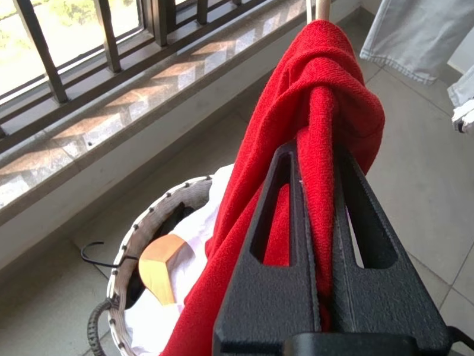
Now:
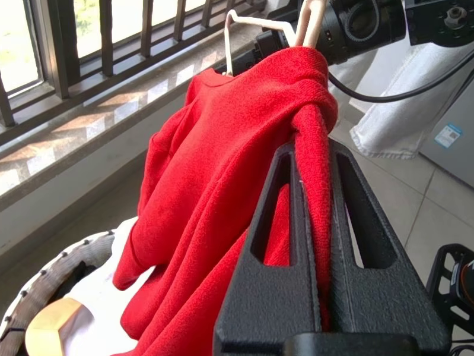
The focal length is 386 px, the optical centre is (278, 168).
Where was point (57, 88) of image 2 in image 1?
[156, 36]
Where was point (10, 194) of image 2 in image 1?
[117, 135]
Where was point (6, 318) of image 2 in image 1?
[123, 247]
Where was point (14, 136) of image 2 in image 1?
[120, 82]
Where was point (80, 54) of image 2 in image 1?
[177, 1]
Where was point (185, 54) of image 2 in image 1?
[274, 2]
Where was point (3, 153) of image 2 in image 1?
[111, 97]
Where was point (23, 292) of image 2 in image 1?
[135, 226]
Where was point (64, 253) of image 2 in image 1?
[168, 193]
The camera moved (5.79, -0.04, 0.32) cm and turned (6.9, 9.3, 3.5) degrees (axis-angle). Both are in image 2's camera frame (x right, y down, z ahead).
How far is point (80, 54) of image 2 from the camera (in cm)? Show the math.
In image 1: (177, 1)
Lens distortion: small
Without the rotation = (177, 1) rotated by (-6.9, -9.3, -3.5) degrees = (104, 54)
Parallax in x = 104 - 80 = 24 px
Pixels from centre = 104 - 278 = -174 px
Depth = (focal length · move right - pixels from centre · move ahead) / parallax = (386 · 5.79 - (-174) · 0.32) / 24 = (2234.94 - (-55.68)) / 24 = 2290.62 / 24 = 95.4 cm
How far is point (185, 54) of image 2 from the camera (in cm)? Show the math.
In image 1: (274, 2)
Lens distortion: small
Without the rotation = (274, 2) rotated by (-6.9, -9.3, -3.5) degrees = (204, 55)
Parallax in x = 204 - 185 = 19 px
Pixels from centre = 204 - 278 = -74 px
Depth = (focal length · move right - pixels from centre · move ahead) / parallax = (386 · 5.79 - (-74) · 0.32) / 19 = (2234.94 - (-23.68)) / 19 = 2258.62 / 19 = 118.9 cm
